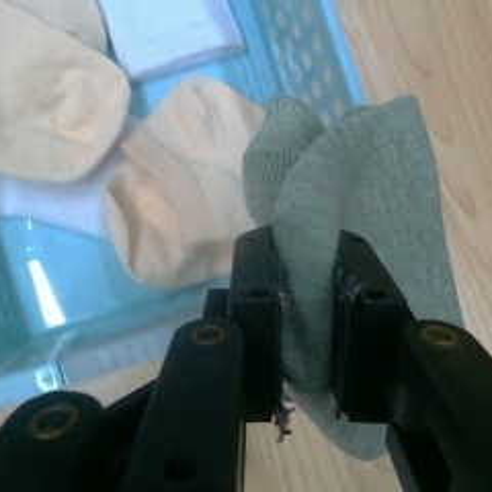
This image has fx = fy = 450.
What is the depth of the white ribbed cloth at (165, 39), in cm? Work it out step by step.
Physical size ≈ 7.2 cm
Edges: (111, 39), (242, 39)
Apparent size = 242 − 111 = 131 px
Depth = focal length × physical size ÷ apparent size = 450 × 7.2 ÷ 131 = 24.7 cm
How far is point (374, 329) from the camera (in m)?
0.073
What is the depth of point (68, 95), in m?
0.232
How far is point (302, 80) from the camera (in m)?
0.224
